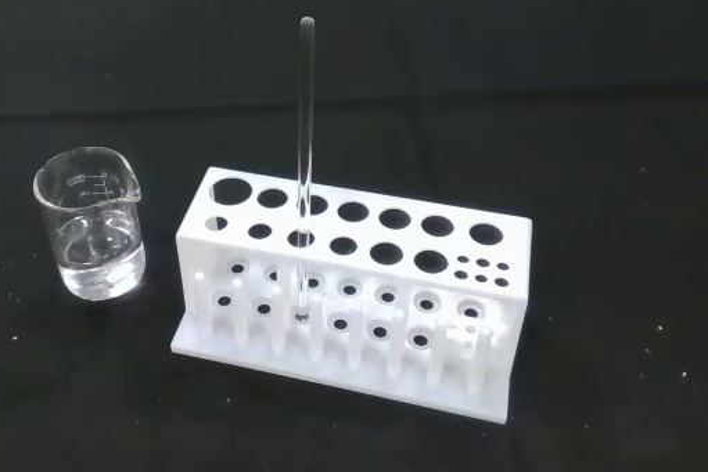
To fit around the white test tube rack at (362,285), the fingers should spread 13.2 cm.
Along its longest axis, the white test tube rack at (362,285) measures 22.7 cm.
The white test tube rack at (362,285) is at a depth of 54.6 cm.
